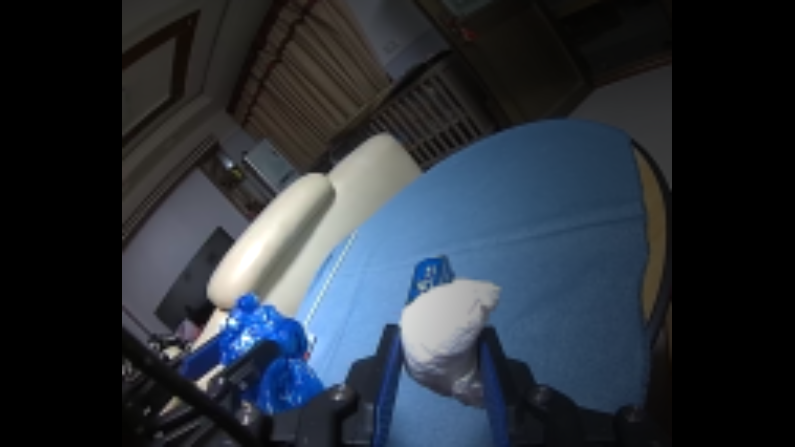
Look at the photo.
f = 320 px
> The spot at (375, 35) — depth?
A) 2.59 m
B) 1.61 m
A) 2.59 m
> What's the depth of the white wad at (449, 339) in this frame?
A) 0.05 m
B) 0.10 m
B) 0.10 m
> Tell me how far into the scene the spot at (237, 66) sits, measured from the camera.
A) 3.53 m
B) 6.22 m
A) 3.53 m
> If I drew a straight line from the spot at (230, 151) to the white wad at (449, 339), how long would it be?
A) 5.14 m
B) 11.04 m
A) 5.14 m
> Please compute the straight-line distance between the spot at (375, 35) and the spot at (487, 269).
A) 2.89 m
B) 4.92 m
A) 2.89 m
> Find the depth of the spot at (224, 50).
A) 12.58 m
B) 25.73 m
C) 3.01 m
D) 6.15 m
C) 3.01 m
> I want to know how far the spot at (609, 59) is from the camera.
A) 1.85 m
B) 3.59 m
A) 1.85 m
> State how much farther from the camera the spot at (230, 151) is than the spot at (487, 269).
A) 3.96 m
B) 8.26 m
A) 3.96 m
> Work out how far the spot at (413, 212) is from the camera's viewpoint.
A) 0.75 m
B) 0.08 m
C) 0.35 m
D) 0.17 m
A) 0.75 m
